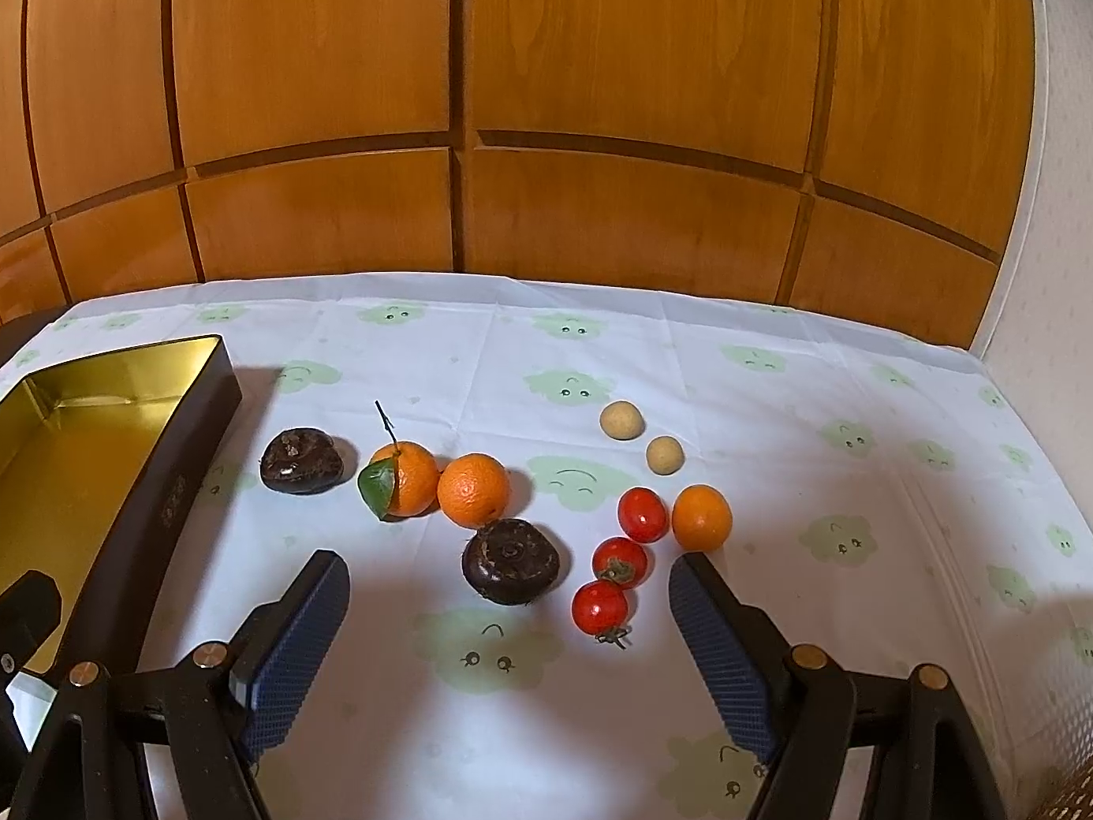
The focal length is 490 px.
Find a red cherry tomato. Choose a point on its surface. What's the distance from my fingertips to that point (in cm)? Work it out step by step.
Where the fingertips would meet: pixel (511, 555), depth ≈ 12.9 cm
Red cherry tomato: pixel (643, 516), depth ≈ 24.7 cm
Forward = object depth - fingertip depth = 24.7 - 12.9 = 11.8 cm
Right of the fingertips ≈ 7.1 cm
Down from the fingertips ≈ 1.4 cm
Distance = √(forward² + right² + down²) = √(11.8² + 7.1² + 1.4²) = 13.8 cm
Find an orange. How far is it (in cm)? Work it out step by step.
Position in the image: (471, 484)
Opposite edges: (438, 491), (509, 491)
Size in pixels = 509 - 438 = 71 px
True size ≈ 3.7 cm
Distance = focal length · true size / size in pixels = 490 · 3.7 / 71 = 25.5 cm
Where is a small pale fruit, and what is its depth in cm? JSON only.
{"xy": [621, 420], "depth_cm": 31.3}
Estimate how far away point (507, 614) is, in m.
0.222
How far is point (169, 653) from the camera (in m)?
0.182
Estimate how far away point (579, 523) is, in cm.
26.8
